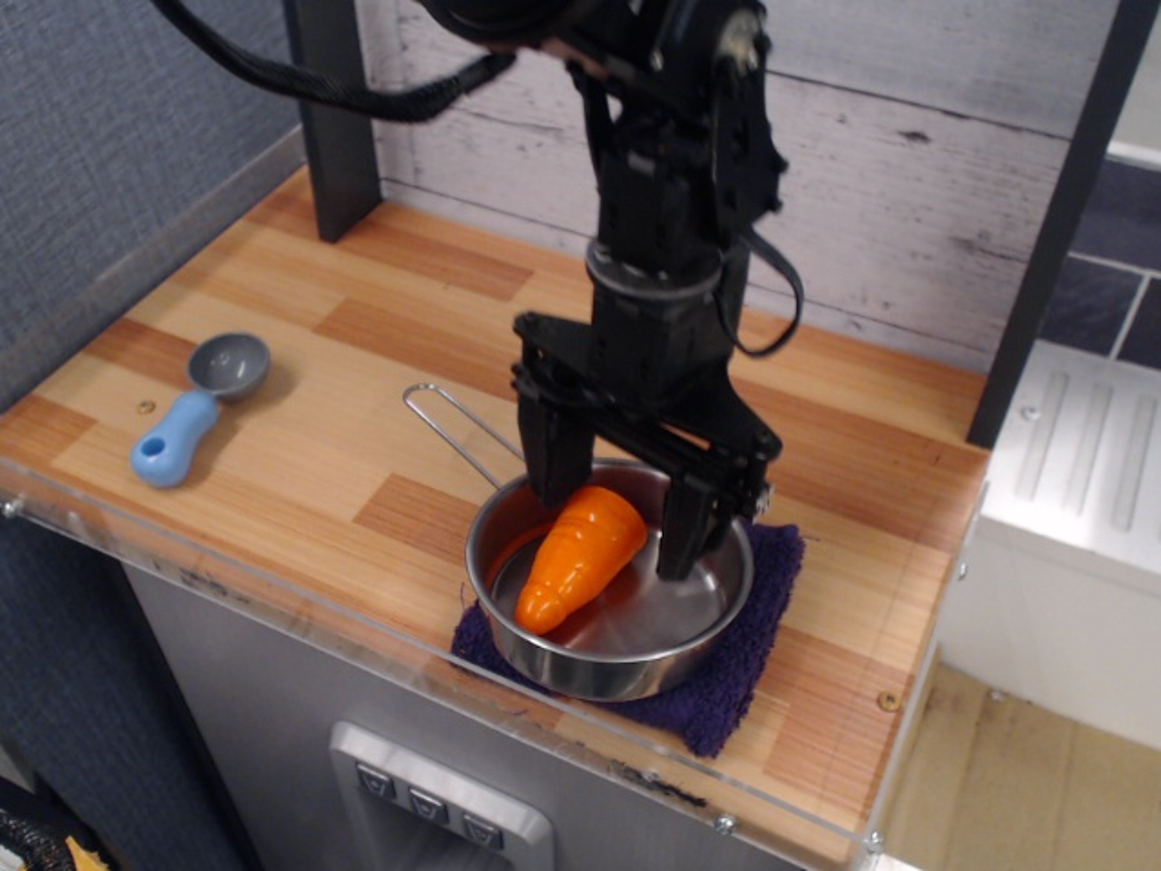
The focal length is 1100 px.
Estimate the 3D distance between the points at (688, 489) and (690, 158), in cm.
10.1
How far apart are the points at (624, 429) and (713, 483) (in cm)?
3.9
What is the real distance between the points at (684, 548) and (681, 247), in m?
0.104
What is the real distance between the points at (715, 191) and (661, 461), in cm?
10.1
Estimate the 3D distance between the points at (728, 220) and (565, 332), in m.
0.085
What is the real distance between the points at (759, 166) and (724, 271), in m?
0.040
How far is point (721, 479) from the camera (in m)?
0.339
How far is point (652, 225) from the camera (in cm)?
30.4
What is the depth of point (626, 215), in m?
0.308
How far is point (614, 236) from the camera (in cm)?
31.5
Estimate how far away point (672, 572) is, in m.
0.370
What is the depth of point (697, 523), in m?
0.347
